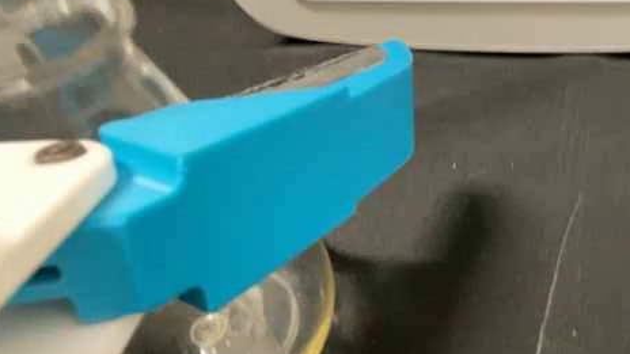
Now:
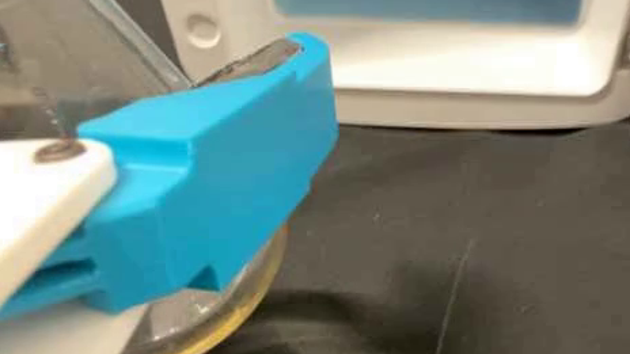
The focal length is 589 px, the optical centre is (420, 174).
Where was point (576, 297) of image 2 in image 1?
out of view
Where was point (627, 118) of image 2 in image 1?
out of view
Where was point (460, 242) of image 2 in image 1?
[565, 200]
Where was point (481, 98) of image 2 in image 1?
[592, 10]
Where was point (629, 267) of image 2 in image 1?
out of view
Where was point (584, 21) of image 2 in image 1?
out of view
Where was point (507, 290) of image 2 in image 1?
out of view
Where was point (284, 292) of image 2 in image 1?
[336, 262]
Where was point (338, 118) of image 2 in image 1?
[408, 43]
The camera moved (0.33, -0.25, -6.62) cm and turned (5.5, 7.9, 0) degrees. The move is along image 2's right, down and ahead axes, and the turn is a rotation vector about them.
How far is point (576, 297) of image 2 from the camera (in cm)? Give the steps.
In image 1: out of view, so can't triangulate
Depth ≈ 25.8 cm
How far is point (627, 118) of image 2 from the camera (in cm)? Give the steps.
In image 1: out of view, so can't triangulate
Depth ≈ 34.6 cm
